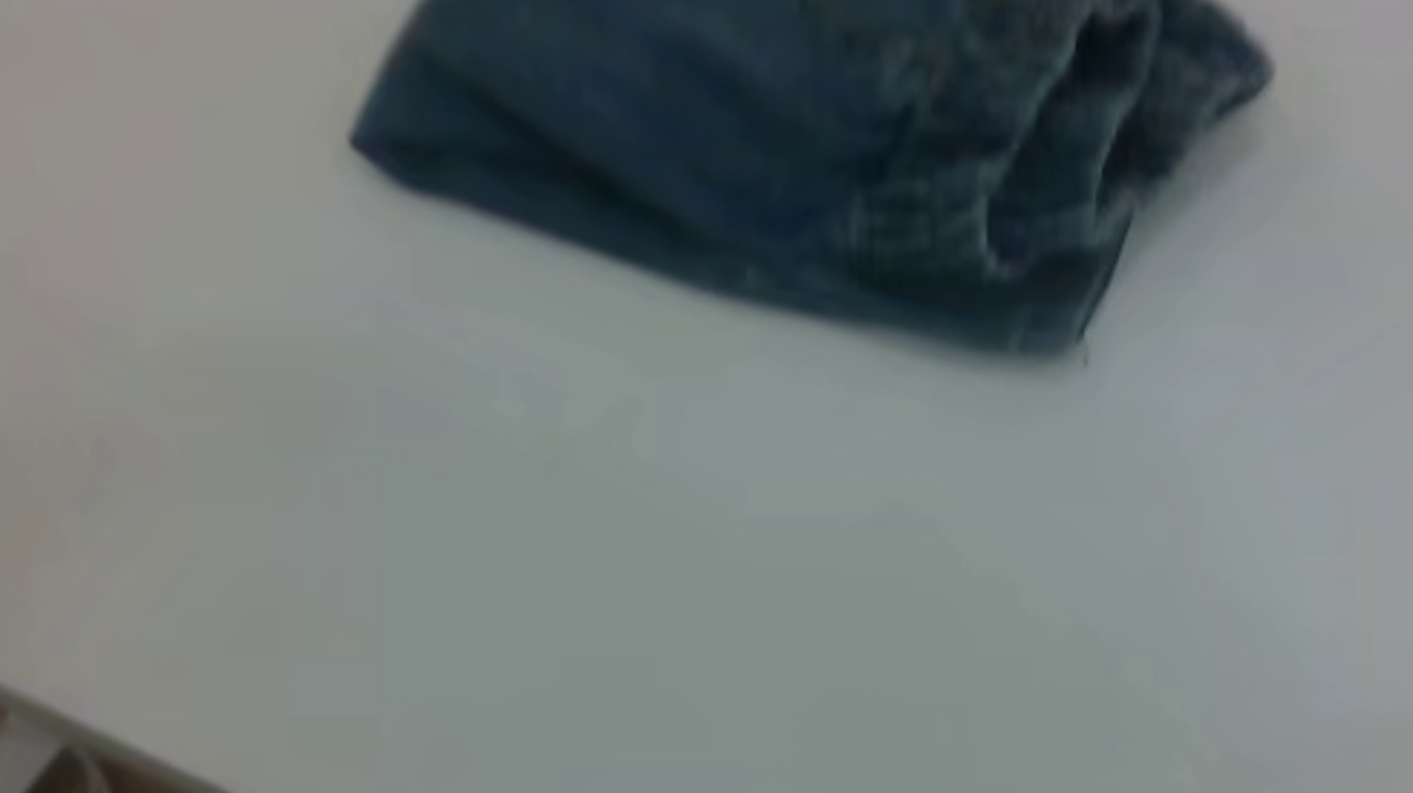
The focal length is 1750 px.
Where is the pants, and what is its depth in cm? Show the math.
Location: (808, 125)
Edges: (417, 8), (1173, 169)
Size in the image = sqrt((1173 - 417)^2 + (169 - 8)^2) = 773 px
Actual size ≈ 26.9 cm
Depth = focal length * actual size / size in the image = 1750 * 26.9 / 773 = 60.9 cm
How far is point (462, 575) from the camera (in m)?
0.525
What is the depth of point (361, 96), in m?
0.642
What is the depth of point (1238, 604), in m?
0.510
